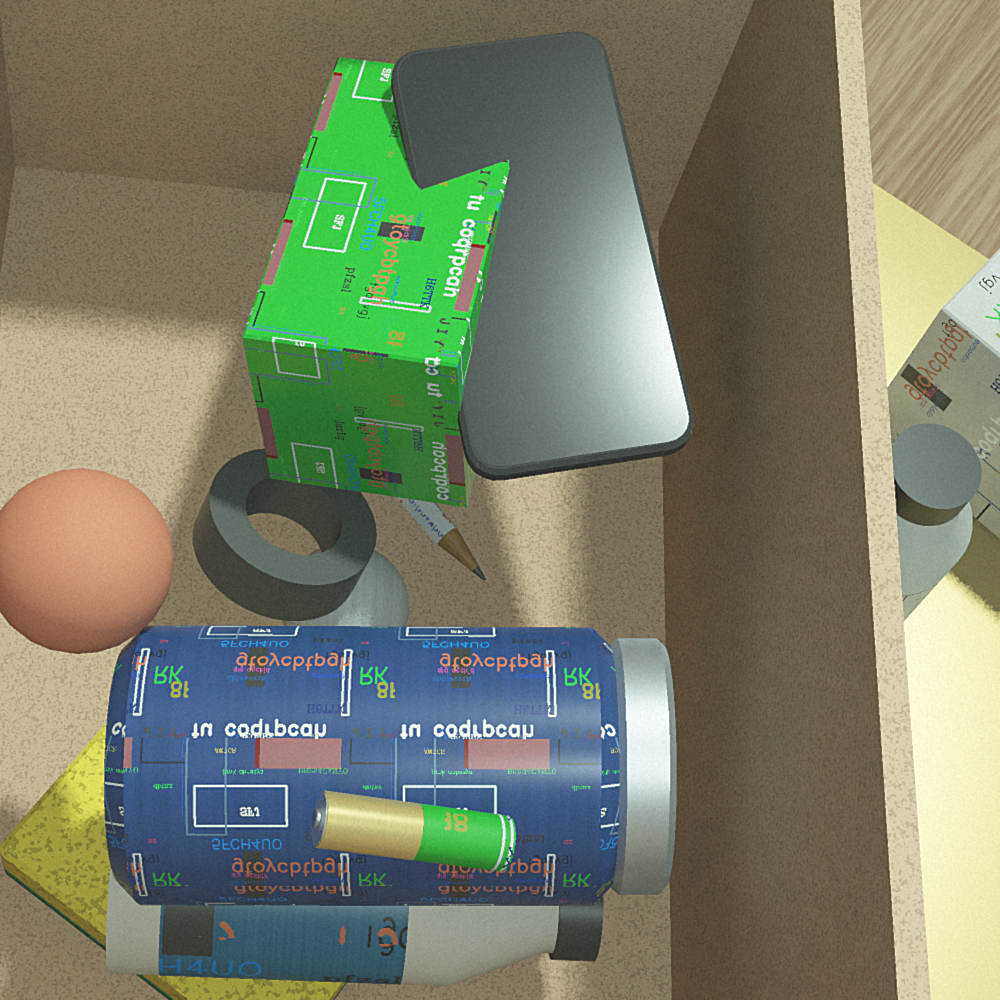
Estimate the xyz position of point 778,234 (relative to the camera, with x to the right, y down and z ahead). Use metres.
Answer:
(0.083, -0.080, 0.617)

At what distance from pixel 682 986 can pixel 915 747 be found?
0.13 metres

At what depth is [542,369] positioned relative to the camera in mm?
613

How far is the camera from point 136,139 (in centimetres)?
74.9

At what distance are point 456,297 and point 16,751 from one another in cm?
21.4

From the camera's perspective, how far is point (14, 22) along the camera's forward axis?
690 mm

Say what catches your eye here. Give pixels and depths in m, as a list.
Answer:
- phone [554, 256]: 0.625 m

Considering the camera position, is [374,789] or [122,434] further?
[122,434]

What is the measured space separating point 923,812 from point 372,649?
25.5cm

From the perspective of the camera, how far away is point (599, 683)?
54.1 cm

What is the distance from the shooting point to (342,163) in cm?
63.6

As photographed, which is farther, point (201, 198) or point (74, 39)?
point (201, 198)

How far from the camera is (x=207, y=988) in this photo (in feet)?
2.05

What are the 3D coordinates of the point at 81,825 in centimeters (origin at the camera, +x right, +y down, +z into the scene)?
(-13.0, 10.1, 64.0)

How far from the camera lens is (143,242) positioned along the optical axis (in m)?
0.76

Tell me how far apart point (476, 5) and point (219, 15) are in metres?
0.09

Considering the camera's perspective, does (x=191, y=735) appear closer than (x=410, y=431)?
Yes

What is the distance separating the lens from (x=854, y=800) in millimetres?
500
